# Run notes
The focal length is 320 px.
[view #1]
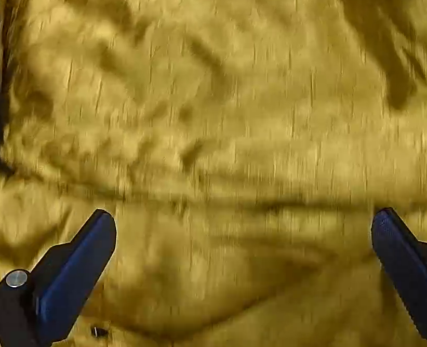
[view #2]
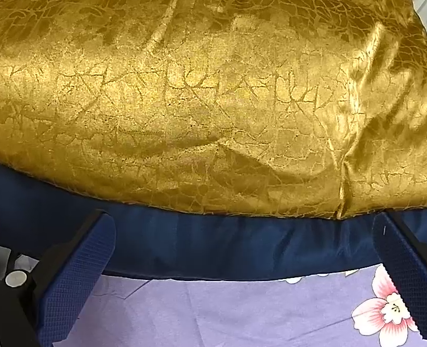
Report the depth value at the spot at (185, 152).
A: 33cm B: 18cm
B
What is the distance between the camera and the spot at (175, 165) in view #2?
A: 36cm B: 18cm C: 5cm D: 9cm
B
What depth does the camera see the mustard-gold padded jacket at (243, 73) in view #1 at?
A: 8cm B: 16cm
B
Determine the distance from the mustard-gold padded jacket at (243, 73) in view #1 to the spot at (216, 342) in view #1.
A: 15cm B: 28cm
A
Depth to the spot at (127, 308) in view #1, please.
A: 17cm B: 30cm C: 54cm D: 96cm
A
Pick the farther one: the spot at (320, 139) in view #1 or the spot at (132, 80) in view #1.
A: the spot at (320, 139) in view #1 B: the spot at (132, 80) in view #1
B
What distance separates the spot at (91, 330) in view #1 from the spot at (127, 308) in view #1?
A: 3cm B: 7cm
A
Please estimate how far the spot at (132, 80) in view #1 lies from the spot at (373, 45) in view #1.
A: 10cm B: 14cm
B
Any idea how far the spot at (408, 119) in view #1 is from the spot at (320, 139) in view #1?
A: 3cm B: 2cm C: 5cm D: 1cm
C
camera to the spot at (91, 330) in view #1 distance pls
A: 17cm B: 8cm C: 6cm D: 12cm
A
